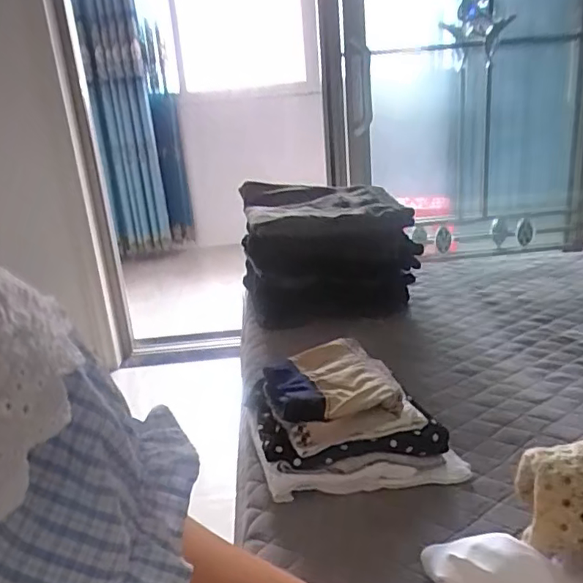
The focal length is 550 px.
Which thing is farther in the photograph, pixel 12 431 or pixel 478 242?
pixel 478 242

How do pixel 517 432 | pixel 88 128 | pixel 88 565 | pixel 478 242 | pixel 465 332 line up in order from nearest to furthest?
pixel 88 565 < pixel 517 432 < pixel 465 332 < pixel 88 128 < pixel 478 242

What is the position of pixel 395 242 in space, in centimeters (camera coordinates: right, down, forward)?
(22.0, -10.3, 116.1)

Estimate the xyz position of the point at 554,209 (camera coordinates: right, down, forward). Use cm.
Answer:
(106.8, -33.4, 223.3)

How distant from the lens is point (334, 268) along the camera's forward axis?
1.154 meters

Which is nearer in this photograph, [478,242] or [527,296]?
[527,296]

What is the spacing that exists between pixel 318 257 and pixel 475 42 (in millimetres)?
1489

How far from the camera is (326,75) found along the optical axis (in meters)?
2.383

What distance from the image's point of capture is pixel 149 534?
0.698ft

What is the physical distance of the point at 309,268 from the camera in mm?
1156

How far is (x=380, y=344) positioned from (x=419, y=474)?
385mm

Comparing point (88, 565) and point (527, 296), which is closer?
point (88, 565)

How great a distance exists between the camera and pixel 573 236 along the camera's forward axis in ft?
7.502

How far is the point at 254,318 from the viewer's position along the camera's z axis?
120.2 cm

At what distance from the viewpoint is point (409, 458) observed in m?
0.702

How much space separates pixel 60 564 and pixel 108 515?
0.019 meters

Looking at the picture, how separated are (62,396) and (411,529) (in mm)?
555

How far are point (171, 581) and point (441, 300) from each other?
112.6 centimetres

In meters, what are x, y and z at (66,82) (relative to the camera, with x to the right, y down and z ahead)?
(-0.821, -0.763, 2.007)

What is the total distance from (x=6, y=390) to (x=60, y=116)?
2111 mm

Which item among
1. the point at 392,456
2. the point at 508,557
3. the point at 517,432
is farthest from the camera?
the point at 517,432

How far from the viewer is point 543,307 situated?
119.9 centimetres

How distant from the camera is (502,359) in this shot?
985 mm
